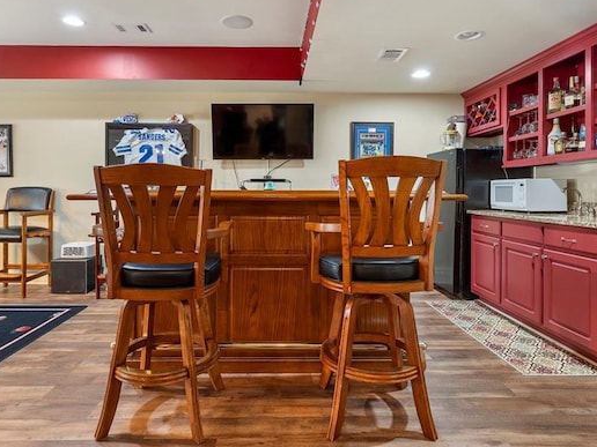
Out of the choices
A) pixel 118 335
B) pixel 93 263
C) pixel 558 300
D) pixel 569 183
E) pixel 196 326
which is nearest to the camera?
pixel 118 335

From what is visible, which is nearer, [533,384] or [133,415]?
[133,415]

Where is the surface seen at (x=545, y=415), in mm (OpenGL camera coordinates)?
(1104, -861, -1849)

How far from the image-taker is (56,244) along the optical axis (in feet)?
15.1

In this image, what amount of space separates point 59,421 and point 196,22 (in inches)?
120

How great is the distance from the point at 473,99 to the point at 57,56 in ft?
14.2

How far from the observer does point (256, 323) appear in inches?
85.1

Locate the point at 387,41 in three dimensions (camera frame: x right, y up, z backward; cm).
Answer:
(66, 137, -311)

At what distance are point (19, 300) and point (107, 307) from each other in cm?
97

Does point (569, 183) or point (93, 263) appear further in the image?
point (93, 263)

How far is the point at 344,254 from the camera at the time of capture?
1.58m

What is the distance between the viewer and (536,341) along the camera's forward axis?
286 cm

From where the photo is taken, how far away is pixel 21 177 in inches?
180

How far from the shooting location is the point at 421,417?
164 centimetres

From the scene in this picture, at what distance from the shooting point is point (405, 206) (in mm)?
1560

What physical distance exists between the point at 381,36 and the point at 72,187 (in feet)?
12.1

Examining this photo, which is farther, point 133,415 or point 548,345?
point 548,345

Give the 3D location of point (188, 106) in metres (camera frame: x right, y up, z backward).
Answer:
(-1.27, 1.33, -4.62)

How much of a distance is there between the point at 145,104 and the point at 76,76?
2.59 ft

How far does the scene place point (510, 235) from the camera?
3241mm

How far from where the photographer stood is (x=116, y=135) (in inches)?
178

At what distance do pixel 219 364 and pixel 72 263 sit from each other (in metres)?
2.69

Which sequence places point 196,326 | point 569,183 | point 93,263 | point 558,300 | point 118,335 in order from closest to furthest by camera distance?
point 118,335
point 196,326
point 558,300
point 569,183
point 93,263
